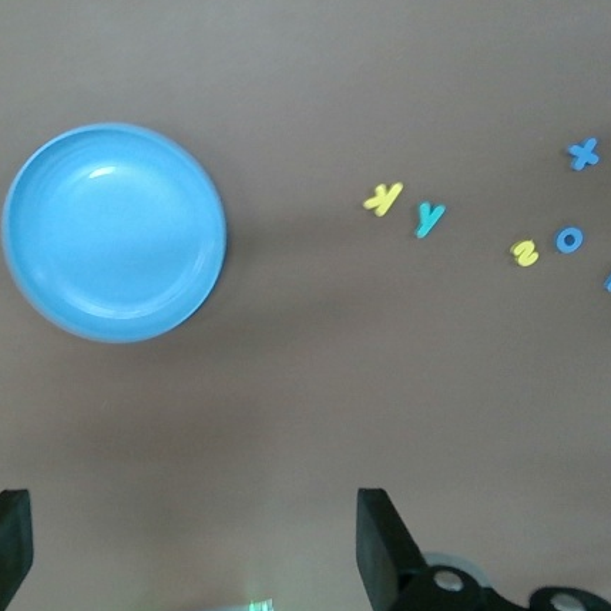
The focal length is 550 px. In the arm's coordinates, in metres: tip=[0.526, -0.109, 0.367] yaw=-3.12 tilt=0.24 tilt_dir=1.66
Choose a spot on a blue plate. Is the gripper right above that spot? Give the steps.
Blue plate: pixel (114, 225)
Where the gripper would land: (212, 234)
Offset right in the picture ≈ -0.090 m
Offset up in the picture ≈ 0.009 m
Picture right, in the arm's axes = (cos(yaw), sin(yaw)) = (cos(-3.12), sin(-3.12)) = (-1.000, -0.022)
Picture up, in the arm's axes = (-sin(yaw), cos(yaw)) = (0.022, -1.000)
Move = offset right * picture right + offset up * picture up = -0.090 * (-1.000, -0.022) + 0.009 * (0.022, -1.000) = (0.090, -0.007) m
Target = tip + move = (0.526, -0.109) + (0.090, -0.007) = (0.616, -0.116) m
Distance to move = sqrt(0.090^2 + (-0.007)^2) = 0.090 m
Lined up (within 0.02 m)? 0.090 >= 0.02, so no
